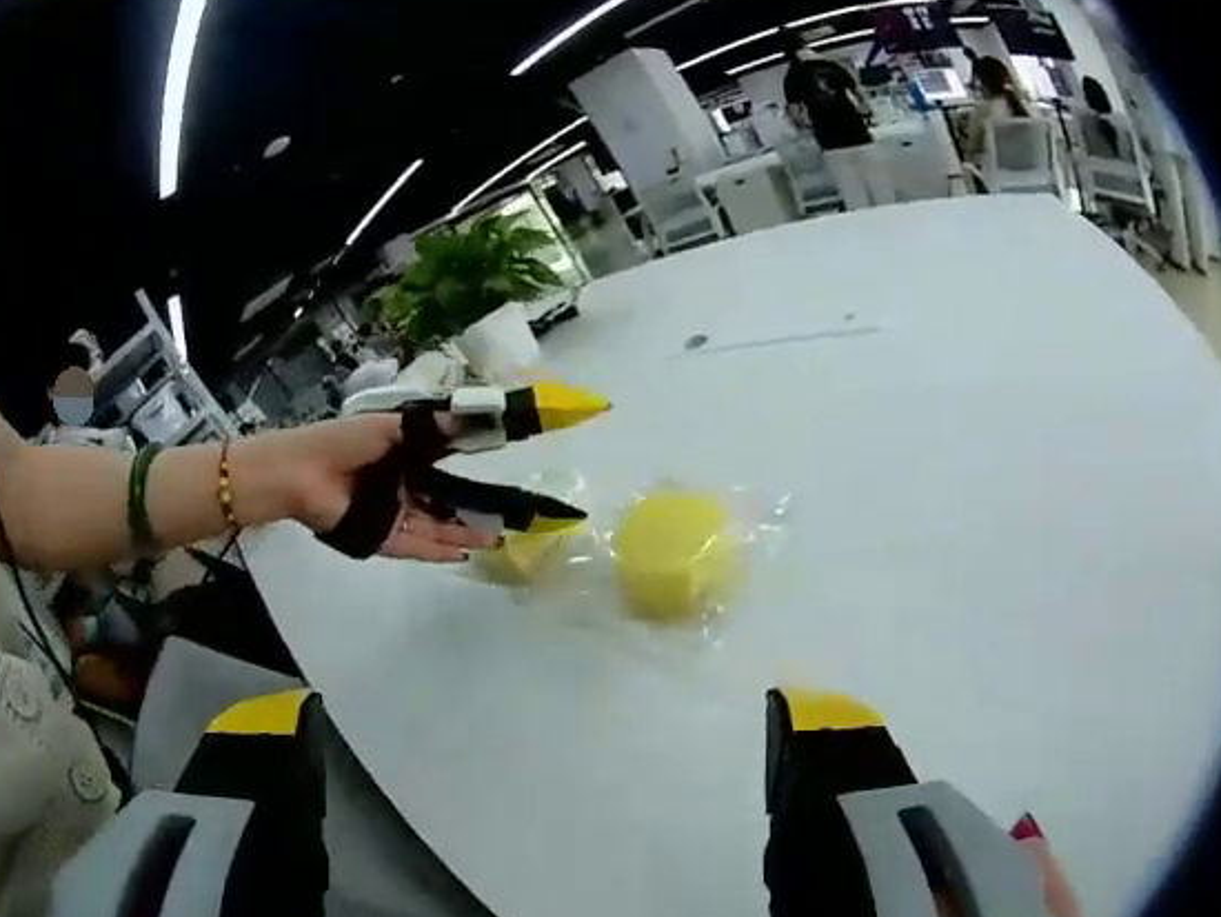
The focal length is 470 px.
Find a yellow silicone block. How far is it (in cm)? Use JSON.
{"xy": [675, 542], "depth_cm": 27.3}
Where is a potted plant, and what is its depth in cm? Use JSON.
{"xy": [467, 287], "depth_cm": 78.9}
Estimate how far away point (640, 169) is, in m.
4.261
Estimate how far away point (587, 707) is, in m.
0.261
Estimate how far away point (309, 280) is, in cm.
493.2
